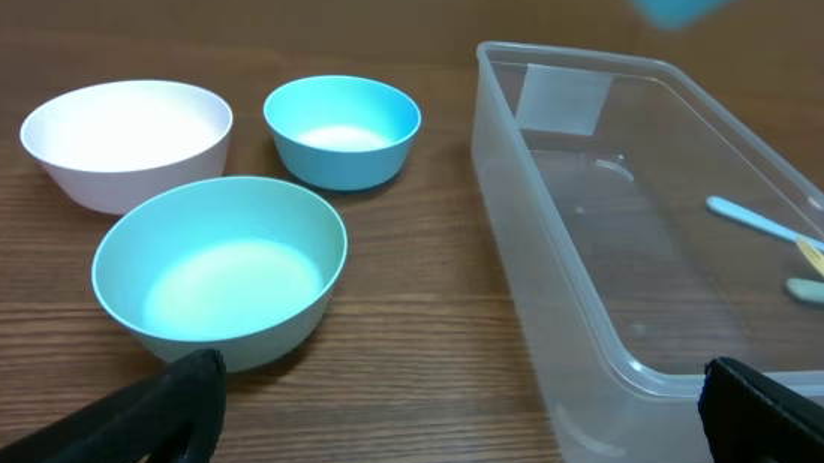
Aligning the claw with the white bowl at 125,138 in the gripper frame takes 25.3 centimeters to the left and 4.2 centimeters down.
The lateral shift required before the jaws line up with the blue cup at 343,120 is 11.2 centimeters to the left.
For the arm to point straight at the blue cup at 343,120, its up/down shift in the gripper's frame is 5.4 centimeters down.
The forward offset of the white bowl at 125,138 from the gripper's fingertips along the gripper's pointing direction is 26.9 centimeters.
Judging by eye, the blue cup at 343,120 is 43.8 centimeters from the camera.
